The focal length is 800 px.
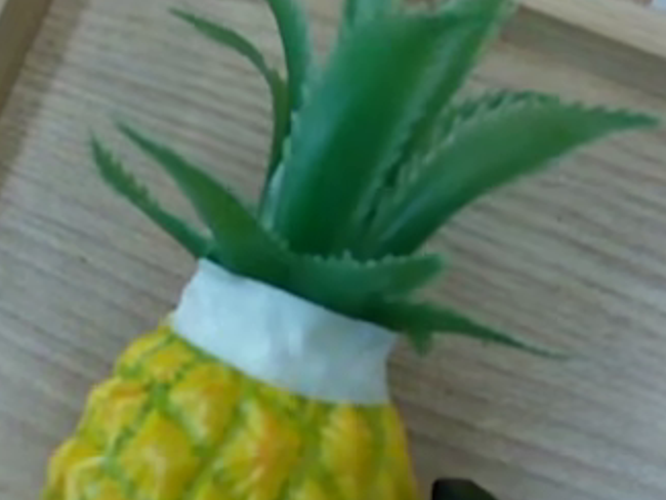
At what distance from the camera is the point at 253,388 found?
0.338ft

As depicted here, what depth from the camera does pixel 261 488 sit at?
98mm

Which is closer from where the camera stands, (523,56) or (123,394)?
(123,394)

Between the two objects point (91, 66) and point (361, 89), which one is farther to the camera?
point (91, 66)

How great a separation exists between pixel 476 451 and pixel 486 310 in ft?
0.089

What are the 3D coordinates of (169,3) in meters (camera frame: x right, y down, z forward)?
(-0.034, -0.051, 0.167)

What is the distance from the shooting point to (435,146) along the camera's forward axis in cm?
11.2

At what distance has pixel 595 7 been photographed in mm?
148

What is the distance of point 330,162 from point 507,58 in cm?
6.9

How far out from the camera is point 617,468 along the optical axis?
0.150m

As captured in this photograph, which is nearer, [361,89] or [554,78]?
[361,89]

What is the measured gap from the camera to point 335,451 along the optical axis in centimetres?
10.3

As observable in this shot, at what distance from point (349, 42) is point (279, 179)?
2.0cm

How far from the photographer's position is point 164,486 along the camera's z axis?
98mm

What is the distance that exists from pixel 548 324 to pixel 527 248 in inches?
0.60

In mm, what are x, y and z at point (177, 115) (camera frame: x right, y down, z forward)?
(-32, -27, 164)

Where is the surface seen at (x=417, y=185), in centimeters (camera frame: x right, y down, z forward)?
(1.1, -0.9, 11.1)

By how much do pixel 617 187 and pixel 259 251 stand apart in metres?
0.084

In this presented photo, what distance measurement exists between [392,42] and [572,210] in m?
0.069

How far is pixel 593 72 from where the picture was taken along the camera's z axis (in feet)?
0.522

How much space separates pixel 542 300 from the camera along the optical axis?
155 mm
